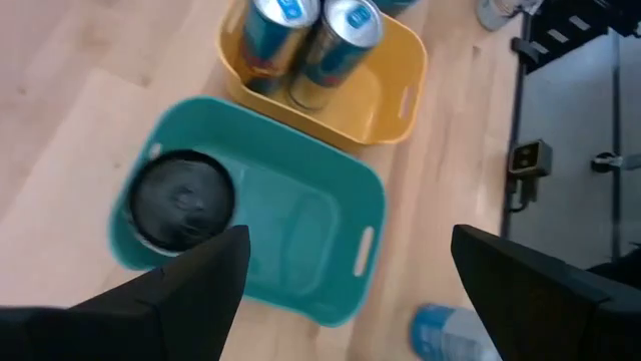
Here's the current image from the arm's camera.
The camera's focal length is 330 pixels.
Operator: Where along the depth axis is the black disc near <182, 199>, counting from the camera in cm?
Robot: Approximately 16.5 centimeters.
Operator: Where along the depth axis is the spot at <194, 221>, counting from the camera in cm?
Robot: Approximately 16.5 centimeters.
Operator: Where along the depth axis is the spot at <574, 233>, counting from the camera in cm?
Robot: Approximately 175.6 centimeters.
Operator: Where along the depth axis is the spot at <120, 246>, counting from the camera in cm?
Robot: Approximately 22.3 centimeters.
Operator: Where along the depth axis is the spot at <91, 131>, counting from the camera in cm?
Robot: Approximately 29.7 centimeters.
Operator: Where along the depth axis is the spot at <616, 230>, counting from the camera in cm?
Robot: Approximately 189.9 centimeters.
